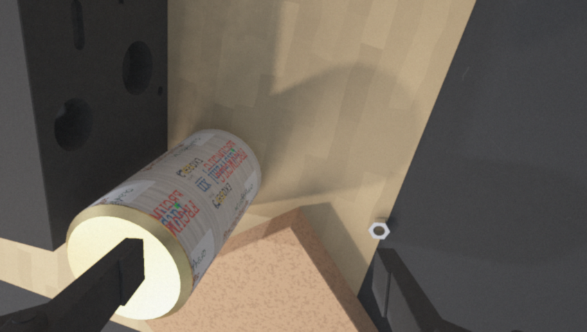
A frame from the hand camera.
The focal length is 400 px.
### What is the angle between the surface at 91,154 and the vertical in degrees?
0°

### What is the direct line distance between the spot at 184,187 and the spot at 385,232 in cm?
15 centimetres

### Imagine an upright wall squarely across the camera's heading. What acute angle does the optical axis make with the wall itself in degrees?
26°

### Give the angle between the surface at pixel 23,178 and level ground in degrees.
0°

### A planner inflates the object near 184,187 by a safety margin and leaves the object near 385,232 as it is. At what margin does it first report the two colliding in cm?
8 centimetres

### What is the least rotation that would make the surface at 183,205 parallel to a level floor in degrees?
90°

